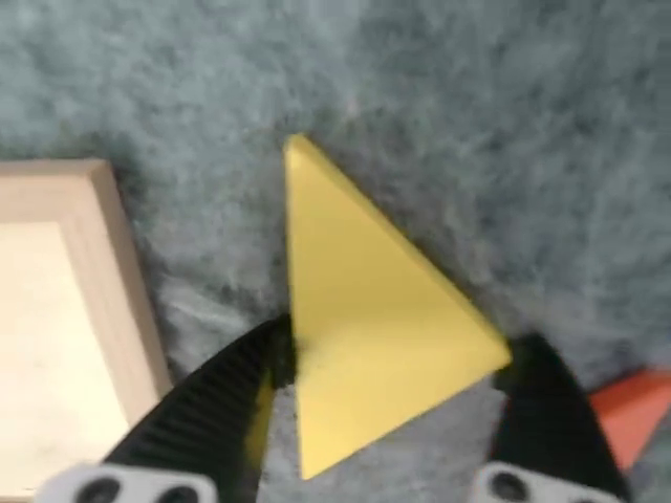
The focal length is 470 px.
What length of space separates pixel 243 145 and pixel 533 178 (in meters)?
0.058

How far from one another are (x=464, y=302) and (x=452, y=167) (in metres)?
0.031

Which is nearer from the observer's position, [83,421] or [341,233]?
[341,233]

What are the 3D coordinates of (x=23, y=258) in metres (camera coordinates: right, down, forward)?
(-0.072, 0.001, 0.105)

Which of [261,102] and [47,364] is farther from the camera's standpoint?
[47,364]

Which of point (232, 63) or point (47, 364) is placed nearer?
point (232, 63)

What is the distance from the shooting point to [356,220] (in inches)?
3.70

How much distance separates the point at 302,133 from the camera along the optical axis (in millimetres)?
92

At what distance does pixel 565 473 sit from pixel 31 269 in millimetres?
115

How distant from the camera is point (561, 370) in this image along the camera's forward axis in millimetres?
102

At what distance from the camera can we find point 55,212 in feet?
0.301

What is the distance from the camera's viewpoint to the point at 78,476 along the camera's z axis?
72 millimetres

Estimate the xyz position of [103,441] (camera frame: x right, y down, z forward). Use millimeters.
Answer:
(-69, 54, 134)

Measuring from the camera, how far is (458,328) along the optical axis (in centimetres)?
10.6

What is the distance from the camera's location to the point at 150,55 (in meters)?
0.086

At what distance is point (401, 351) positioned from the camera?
4.28 inches

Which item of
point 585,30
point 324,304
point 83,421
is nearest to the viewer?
point 585,30

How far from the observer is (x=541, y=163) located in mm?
94

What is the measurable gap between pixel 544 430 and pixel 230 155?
79 mm

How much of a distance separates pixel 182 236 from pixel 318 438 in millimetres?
63

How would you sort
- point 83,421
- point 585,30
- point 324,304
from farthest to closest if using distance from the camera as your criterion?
point 83,421 → point 324,304 → point 585,30

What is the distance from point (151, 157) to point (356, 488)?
4.43 inches

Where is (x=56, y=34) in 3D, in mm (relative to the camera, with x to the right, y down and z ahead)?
(-52, -39, 85)
